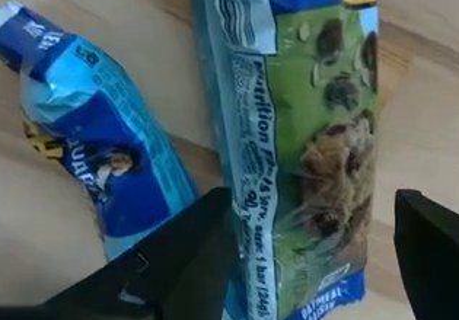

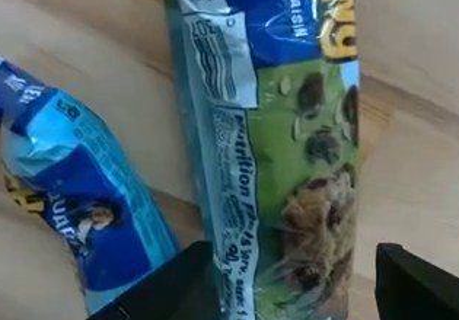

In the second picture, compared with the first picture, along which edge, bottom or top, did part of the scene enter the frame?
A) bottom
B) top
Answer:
B
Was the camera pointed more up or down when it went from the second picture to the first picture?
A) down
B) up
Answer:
A
